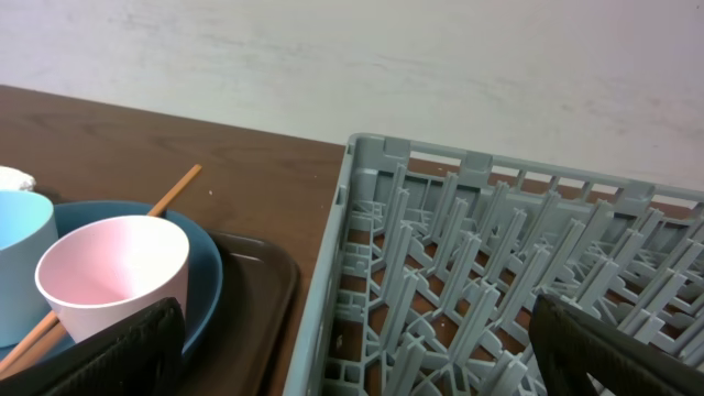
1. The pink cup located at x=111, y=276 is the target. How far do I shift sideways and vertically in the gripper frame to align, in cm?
16.0 centimeters to the left, 7.6 centimeters down
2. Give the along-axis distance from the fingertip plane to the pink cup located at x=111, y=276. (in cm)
Around 12.0 centimeters
